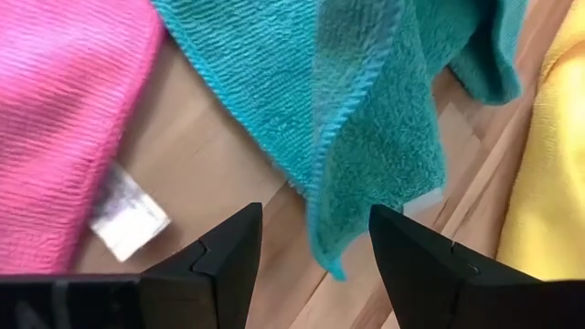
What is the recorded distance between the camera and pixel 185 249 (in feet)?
0.227

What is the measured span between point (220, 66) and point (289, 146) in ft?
0.136

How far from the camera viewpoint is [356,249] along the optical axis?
0.141 m

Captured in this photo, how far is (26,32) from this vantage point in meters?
0.091

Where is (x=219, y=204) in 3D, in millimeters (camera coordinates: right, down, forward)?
(-29, 15, 116)

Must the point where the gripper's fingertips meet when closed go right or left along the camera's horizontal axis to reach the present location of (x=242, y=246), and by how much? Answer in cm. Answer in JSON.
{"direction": "left", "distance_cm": 2.4}

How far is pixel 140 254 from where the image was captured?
4.14 inches

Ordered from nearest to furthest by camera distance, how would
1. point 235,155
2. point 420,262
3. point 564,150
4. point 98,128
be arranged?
point 420,262 < point 98,128 < point 235,155 < point 564,150

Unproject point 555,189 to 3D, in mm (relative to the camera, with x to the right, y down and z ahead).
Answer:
(142, 13, 160)

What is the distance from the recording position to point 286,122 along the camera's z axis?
124 millimetres

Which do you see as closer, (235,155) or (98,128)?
(98,128)

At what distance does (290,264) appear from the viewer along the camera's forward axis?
0.128 metres

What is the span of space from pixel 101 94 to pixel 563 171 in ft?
0.729

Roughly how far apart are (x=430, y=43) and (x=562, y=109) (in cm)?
10.6

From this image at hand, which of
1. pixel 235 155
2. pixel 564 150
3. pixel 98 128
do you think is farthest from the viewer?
pixel 564 150

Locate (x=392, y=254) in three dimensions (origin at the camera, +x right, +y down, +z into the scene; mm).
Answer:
(28, 25, 85)

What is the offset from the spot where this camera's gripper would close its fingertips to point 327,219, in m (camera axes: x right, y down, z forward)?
(0.004, 0.003, 0.013)

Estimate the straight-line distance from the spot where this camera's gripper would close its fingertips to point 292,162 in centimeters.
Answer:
2.8

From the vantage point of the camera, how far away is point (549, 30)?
0.197 meters

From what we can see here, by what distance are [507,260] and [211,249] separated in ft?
0.567

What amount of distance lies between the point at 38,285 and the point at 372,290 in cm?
13.9

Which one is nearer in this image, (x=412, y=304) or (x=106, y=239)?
(x=412, y=304)

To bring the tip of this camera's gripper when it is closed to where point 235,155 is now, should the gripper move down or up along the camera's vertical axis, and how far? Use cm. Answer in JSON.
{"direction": "up", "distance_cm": 2.3}

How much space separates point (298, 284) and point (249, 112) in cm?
7.7

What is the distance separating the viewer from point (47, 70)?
92mm

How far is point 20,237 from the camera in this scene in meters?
0.089

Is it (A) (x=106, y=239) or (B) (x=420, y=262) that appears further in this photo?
(A) (x=106, y=239)
